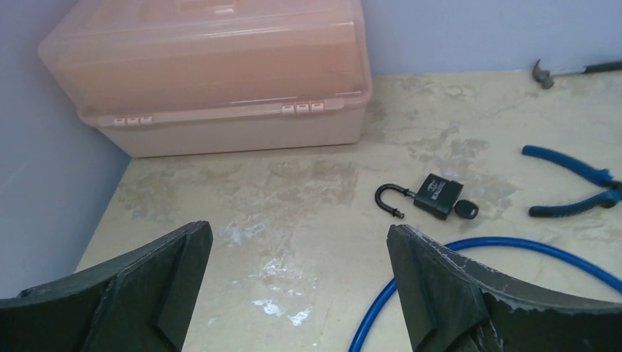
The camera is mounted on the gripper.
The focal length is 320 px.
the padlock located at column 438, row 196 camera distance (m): 0.423
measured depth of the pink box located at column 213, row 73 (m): 0.398
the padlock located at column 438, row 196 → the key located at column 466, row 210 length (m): 0.040
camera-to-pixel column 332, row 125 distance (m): 0.471
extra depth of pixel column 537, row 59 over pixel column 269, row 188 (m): 0.084
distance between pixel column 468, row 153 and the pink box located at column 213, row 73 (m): 0.391
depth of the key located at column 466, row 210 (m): 0.416
